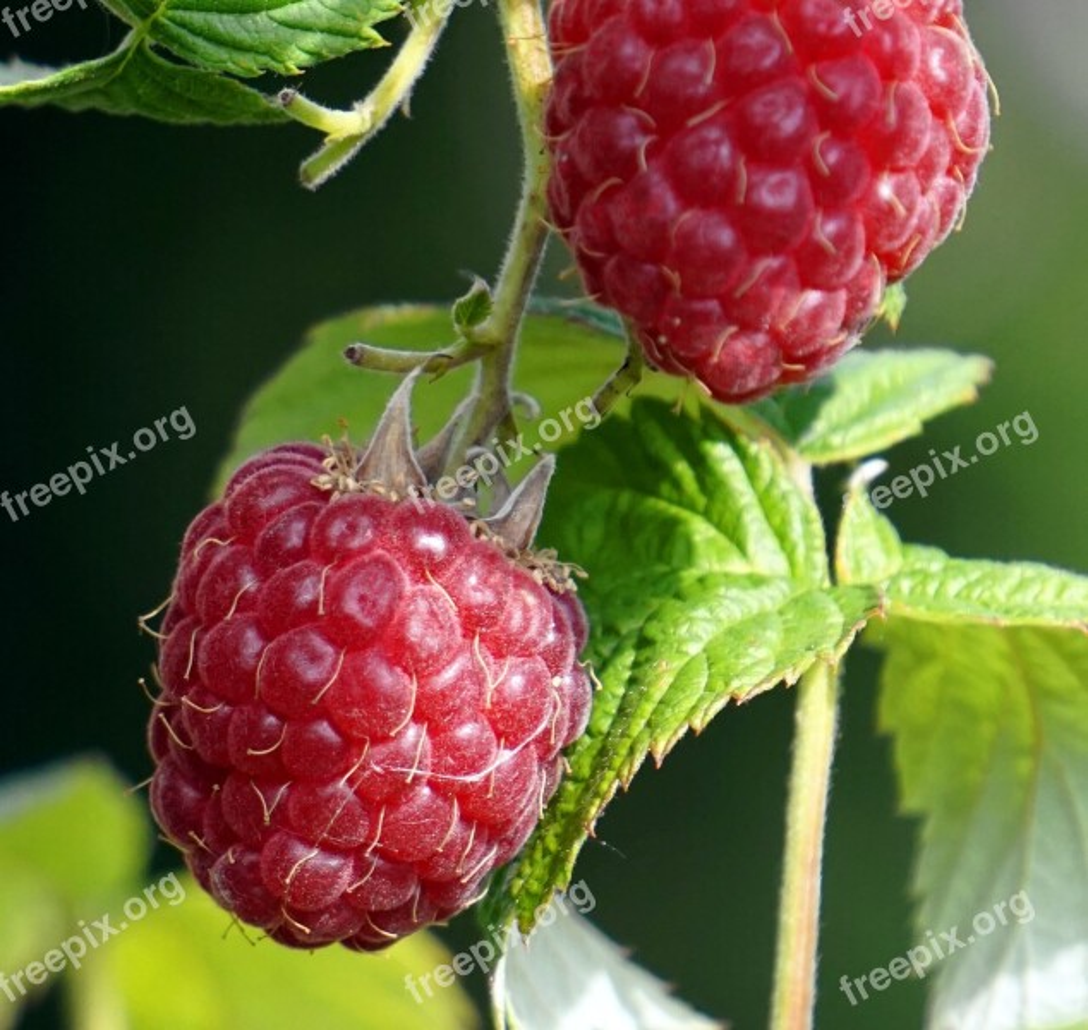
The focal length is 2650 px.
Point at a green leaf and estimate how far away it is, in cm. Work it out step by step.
Pixel: (676, 601)
Edges: (527, 926), (743, 436)
Size in pixels = sqrt((743 - 527)^2 + (926 - 436)^2) = 535 px
Real size: about 2.6 cm
Depth = focal length * real size / size in pixels = 2650 * 2.6 / 535 = 12.9 cm
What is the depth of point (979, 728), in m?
0.14
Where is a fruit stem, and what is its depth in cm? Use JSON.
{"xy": [411, 359], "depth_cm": 11.7}
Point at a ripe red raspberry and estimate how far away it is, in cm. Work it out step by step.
Pixel: (361, 694)
Edges: (314, 946), (402, 390)
Size in pixels = sqrt((402 - 314)^2 + (946 - 390)^2) = 563 px
Real size: about 2.4 cm
Depth = focal length * real size / size in pixels = 2650 * 2.4 / 563 = 11.3 cm
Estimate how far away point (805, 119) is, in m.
0.11
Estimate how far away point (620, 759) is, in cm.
11.6
